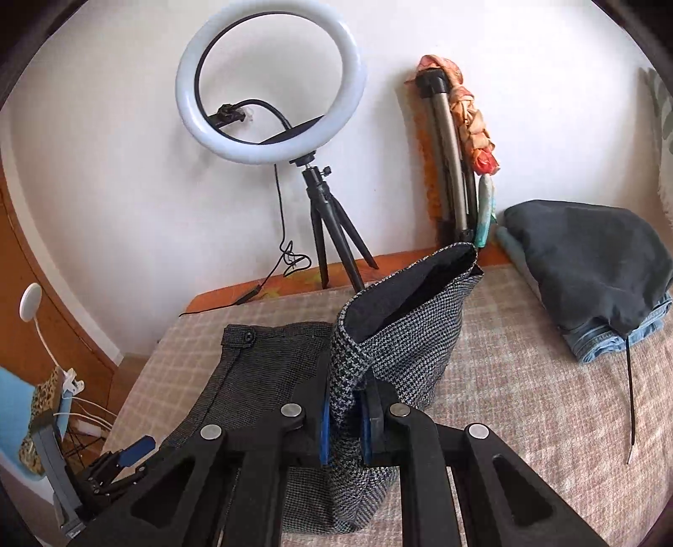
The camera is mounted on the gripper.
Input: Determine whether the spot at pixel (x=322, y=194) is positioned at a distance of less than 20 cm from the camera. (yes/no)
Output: no
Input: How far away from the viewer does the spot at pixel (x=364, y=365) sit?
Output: 9.3 cm
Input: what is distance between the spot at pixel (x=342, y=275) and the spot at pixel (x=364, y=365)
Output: 38.7 cm
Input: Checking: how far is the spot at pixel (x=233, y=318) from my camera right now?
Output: 48.2 cm
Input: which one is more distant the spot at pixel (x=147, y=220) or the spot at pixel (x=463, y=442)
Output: the spot at pixel (x=147, y=220)
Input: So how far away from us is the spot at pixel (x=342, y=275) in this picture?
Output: 47.5 cm
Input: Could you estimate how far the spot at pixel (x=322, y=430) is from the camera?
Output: 7.0 cm
